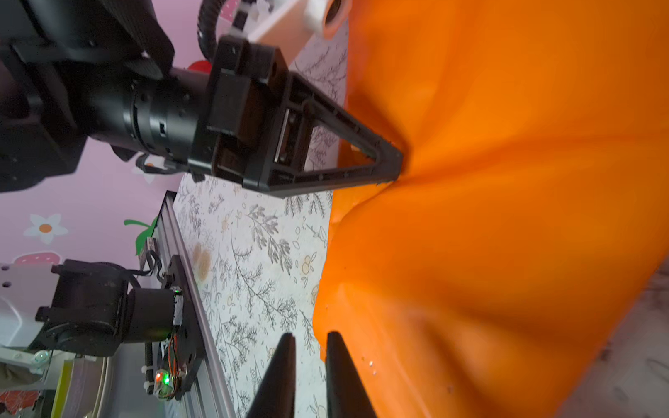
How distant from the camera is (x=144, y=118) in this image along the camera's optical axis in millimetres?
142

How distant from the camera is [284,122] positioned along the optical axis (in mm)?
144

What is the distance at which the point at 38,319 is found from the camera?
242 mm

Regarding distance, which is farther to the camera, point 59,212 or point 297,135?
point 59,212

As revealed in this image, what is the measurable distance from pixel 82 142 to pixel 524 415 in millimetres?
240

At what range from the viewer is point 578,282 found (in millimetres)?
99

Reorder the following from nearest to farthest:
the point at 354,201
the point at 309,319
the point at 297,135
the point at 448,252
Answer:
the point at 448,252 < the point at 297,135 < the point at 354,201 < the point at 309,319

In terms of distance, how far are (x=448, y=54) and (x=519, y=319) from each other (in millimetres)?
113

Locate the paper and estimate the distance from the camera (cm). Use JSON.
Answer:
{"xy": [521, 164], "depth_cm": 10.6}

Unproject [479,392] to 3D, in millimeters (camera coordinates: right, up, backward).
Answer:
(52, -62, -110)

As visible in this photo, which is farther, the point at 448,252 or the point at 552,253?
the point at 448,252

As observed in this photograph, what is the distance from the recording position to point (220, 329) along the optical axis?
30.5 centimetres

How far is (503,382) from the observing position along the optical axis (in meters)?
0.108

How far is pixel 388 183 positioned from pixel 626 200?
0.289ft

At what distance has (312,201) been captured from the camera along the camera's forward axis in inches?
9.21

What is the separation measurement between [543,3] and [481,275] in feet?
0.321

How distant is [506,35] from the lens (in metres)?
0.115

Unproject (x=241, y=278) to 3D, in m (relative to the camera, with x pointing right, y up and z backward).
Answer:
(-0.100, -0.068, -0.294)
